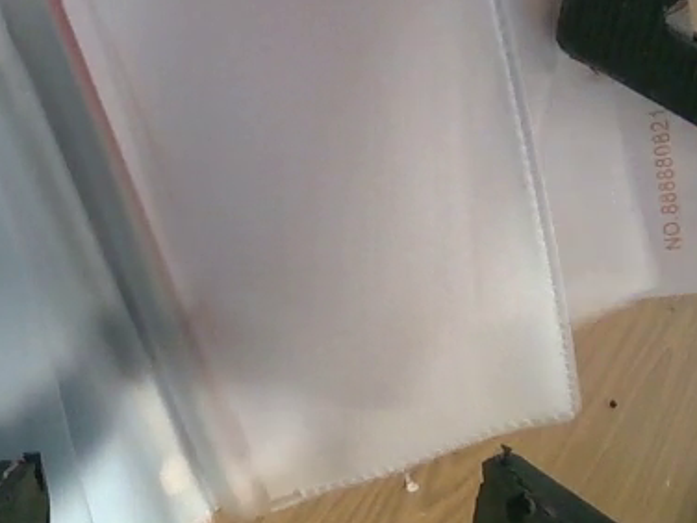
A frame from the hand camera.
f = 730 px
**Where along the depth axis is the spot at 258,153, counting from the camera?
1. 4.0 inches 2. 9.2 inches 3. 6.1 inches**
1

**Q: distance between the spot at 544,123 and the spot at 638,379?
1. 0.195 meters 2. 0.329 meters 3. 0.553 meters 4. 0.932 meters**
1

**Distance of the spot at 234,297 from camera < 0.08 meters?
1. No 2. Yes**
1

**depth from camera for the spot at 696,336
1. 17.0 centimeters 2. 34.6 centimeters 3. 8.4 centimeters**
2

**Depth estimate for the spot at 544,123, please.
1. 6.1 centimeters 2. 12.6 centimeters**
2

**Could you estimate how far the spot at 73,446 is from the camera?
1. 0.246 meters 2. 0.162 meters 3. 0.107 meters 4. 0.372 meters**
3

